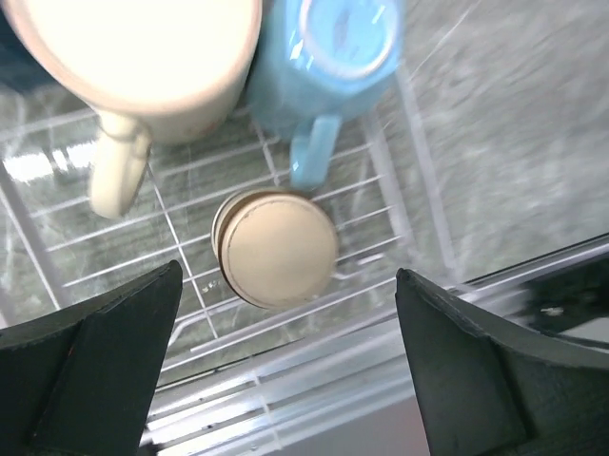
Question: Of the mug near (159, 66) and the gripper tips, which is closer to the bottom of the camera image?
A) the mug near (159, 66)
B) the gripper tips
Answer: B)

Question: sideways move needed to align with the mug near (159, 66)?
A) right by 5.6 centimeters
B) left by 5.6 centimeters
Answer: B)

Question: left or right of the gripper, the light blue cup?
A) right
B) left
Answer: A)

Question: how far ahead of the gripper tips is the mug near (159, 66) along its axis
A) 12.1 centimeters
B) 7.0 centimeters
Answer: B)

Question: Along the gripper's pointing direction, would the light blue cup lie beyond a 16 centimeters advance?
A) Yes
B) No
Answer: B)

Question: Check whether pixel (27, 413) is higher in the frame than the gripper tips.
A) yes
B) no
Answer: B)

